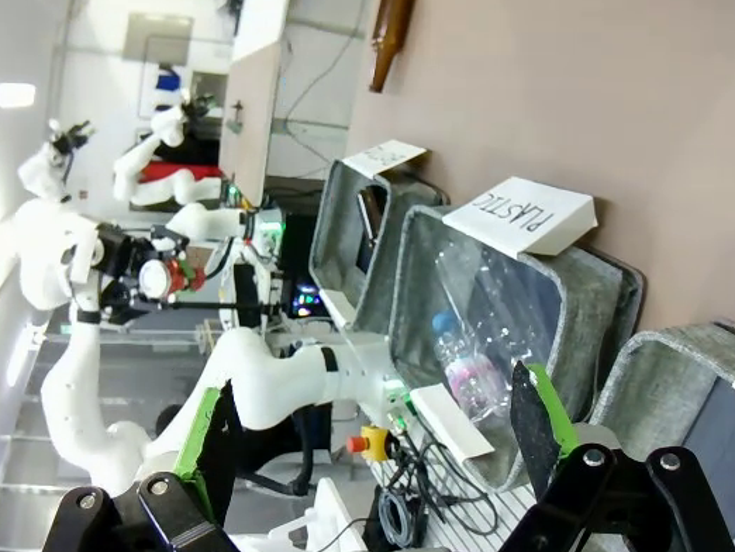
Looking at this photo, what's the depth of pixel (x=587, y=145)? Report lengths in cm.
47.3
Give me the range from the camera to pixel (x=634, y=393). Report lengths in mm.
346
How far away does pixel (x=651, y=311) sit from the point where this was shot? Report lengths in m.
0.404
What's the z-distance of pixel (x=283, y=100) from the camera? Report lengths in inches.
79.1
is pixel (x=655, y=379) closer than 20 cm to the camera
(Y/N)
N
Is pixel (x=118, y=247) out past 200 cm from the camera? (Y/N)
N
